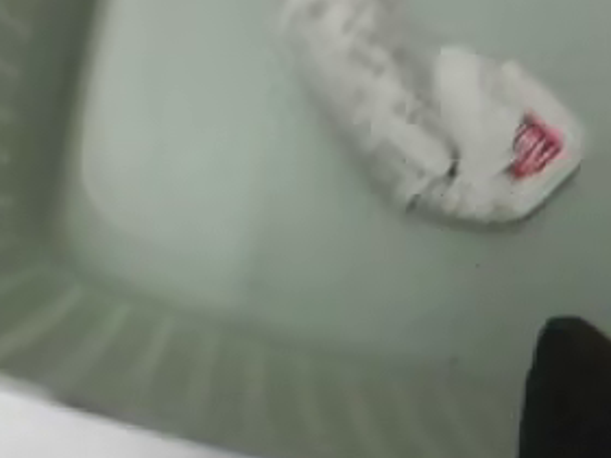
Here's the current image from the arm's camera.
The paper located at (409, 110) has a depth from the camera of 8.6 inches.
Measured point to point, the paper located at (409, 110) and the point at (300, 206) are 1.3 inches apart.
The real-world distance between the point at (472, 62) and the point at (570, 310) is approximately 2.3 inches.
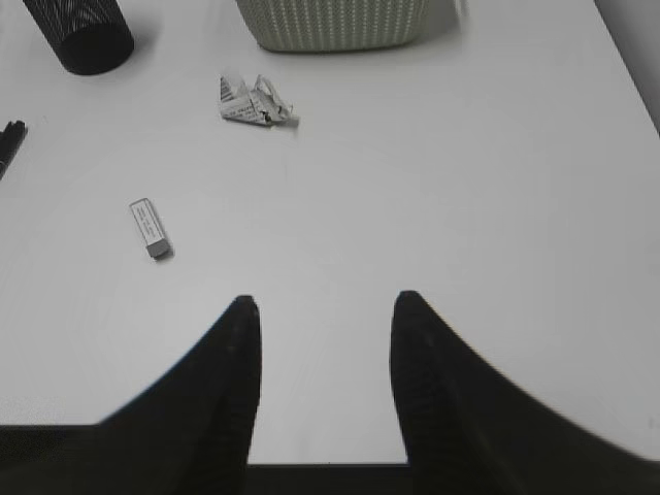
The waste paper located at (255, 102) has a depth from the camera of 17.9 inches.
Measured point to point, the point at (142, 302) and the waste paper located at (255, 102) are 8.0 inches apart.
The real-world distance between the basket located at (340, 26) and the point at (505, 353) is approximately 12.3 inches.
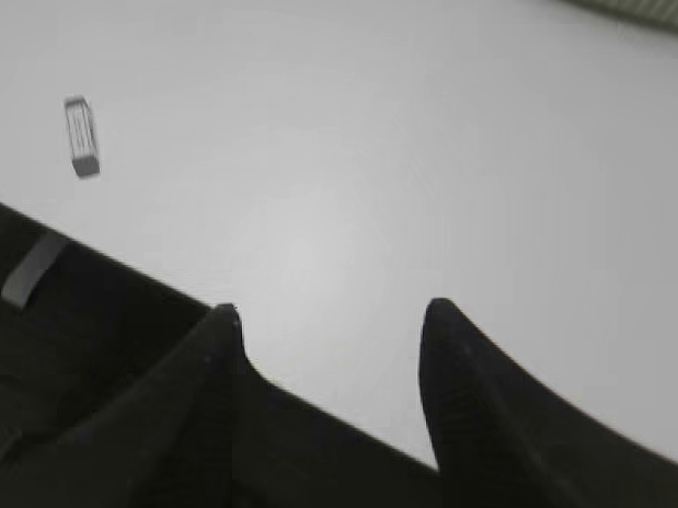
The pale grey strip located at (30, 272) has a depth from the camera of 43.5 inches.
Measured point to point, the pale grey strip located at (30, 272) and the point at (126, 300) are 8.5 inches apart.
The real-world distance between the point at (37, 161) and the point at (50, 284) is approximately 32.5 inches.
